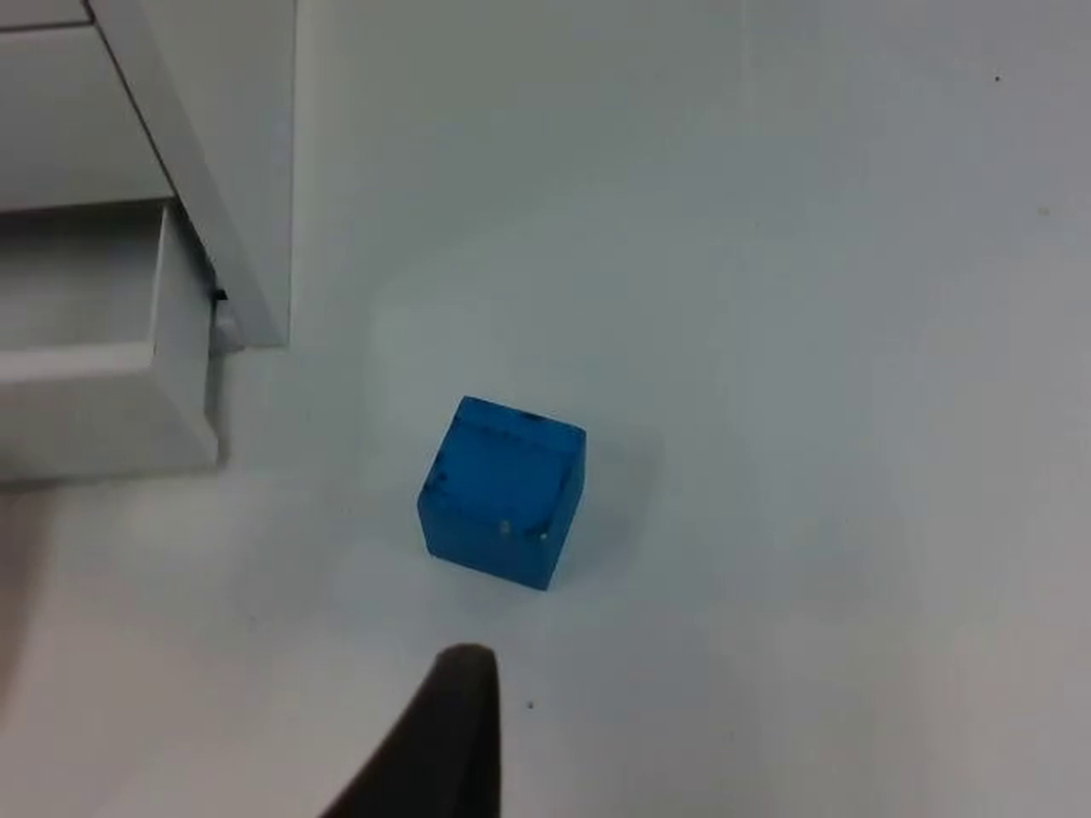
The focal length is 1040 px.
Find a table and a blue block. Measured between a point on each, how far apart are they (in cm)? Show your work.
Table: at (820, 256), depth ≈ 49.5 cm
Blue block: at (505, 491), depth ≈ 37.5 cm
Gap in the image plane ≈ 18.0 cm
Depth gap = 49.5 - 37.5 = 12.0 cm
Total distance = √(gap in the image plane² + depth gap²) = √(18.0² + 12.0²) = 21.6 cm
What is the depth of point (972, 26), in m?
0.578
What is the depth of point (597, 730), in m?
0.380
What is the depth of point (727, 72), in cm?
56.3
